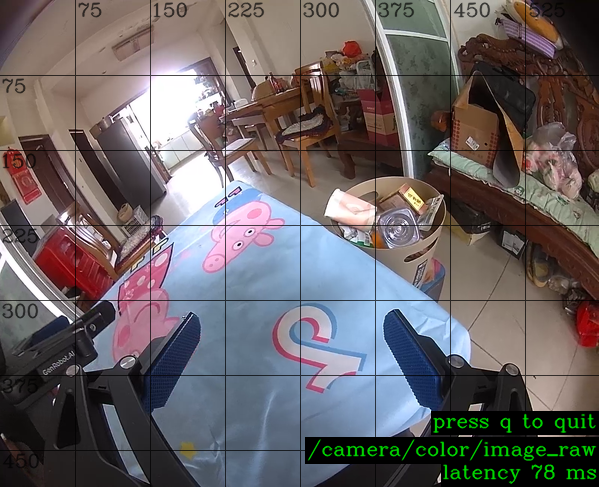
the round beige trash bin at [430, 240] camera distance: 30.9 cm
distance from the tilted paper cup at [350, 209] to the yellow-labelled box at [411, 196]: 11.3 cm
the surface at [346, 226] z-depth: 41.0 cm
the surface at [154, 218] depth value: 145.0 cm
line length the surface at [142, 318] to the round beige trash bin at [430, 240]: 51.9 cm
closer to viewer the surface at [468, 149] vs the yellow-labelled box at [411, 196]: the yellow-labelled box at [411, 196]
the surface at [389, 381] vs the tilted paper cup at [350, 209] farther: the tilted paper cup at [350, 209]
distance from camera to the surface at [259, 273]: 33.1 cm
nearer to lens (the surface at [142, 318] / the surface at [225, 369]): the surface at [225, 369]
